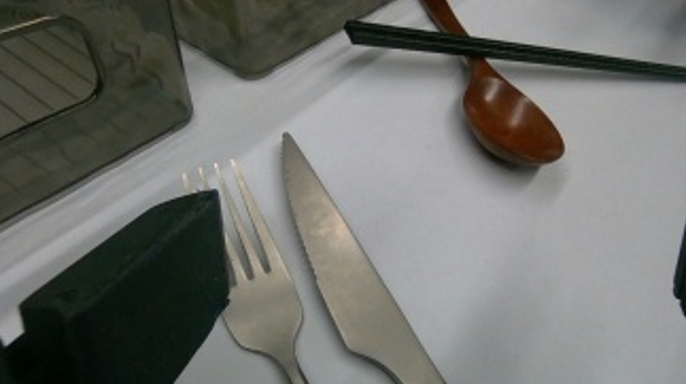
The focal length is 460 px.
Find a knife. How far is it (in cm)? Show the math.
Location: (370, 321)
Endpoints: (330, 312), (380, 281)
Size in the image = sqrt((380 - 330)^2 + (312 - 281)^2) = 59 px
Physical size ≈ 2.0 cm
Depth = focal length * physical size / size in the image = 460 * 2.0 / 59 = 15.6 cm
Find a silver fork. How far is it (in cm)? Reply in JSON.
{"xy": [264, 310], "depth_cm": 15.0}
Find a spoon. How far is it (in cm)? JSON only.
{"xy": [515, 130], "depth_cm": 20.7}
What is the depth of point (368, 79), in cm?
24.2
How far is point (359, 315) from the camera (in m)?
0.151
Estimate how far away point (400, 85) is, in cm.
24.2
